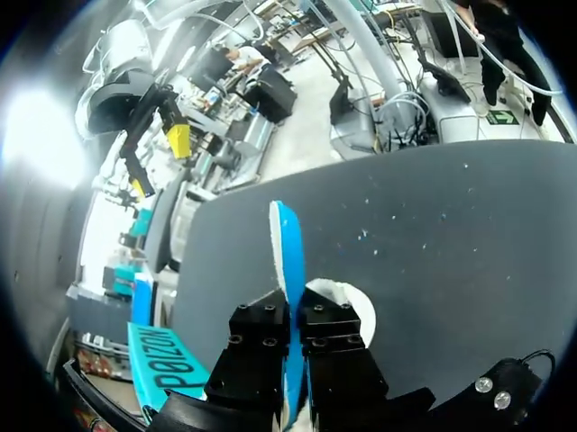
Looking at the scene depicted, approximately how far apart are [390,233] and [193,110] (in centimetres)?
208.4

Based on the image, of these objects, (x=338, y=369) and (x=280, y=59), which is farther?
(x=280, y=59)

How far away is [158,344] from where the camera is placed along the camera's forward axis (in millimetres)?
311

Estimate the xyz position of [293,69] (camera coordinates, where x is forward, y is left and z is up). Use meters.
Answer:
(2.528, 0.011, 2.633)

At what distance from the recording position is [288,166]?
5.129 ft

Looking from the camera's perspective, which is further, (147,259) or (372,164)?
(147,259)

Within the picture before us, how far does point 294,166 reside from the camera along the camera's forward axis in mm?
1515

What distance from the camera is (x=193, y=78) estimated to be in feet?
4.670

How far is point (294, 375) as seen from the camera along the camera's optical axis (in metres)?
0.092

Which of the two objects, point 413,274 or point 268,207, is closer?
point 413,274

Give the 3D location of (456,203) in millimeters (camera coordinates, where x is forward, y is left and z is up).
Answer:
(133, -156, 17)

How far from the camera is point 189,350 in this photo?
344 millimetres

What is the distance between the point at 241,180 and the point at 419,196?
188.1cm

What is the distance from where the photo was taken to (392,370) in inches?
4.66

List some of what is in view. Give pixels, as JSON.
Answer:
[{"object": "blue-backed insole", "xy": [287, 243]}]

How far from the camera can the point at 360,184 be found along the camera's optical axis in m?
0.217

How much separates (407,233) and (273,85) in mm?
2124

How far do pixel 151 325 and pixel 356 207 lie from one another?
1.435 meters
